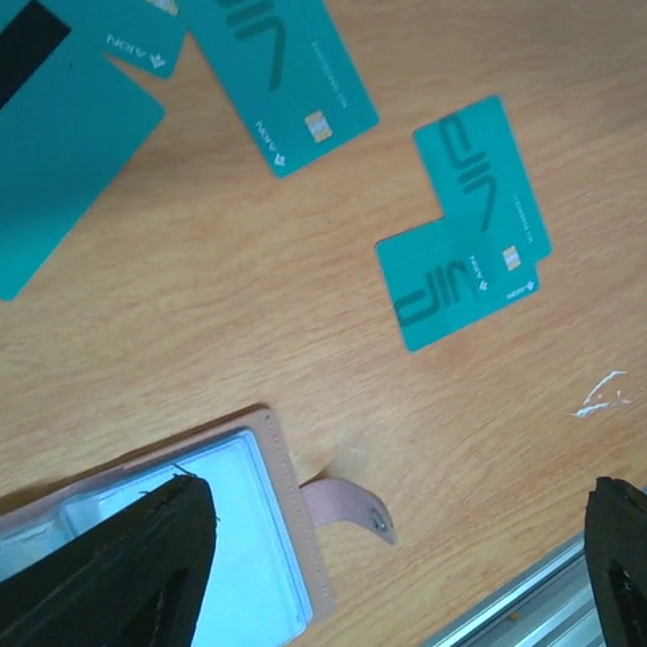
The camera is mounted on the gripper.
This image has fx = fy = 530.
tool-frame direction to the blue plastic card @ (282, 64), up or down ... Up.
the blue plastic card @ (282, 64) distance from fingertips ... 0.178 meters.
